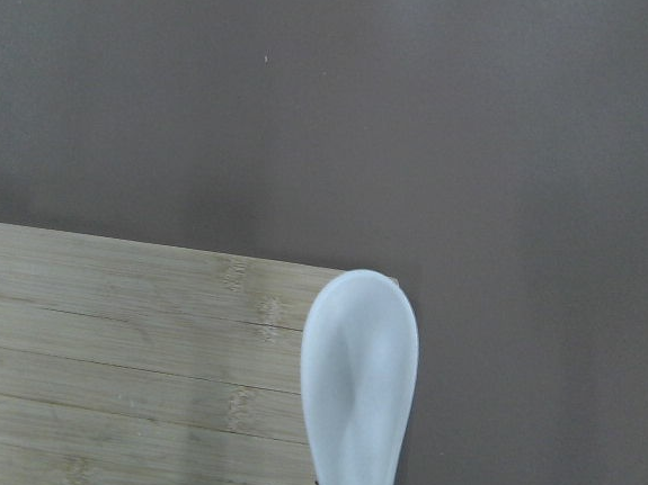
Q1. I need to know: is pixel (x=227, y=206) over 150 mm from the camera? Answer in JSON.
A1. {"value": true}

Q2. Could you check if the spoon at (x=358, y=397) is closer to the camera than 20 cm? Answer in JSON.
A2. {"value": true}

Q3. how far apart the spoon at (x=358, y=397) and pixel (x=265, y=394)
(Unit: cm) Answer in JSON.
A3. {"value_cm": 11}

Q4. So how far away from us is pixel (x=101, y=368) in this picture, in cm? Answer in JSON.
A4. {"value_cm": 26}

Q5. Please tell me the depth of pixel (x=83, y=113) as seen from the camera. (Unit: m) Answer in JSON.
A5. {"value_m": 0.30}

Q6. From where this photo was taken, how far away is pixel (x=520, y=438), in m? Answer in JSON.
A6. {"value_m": 0.26}

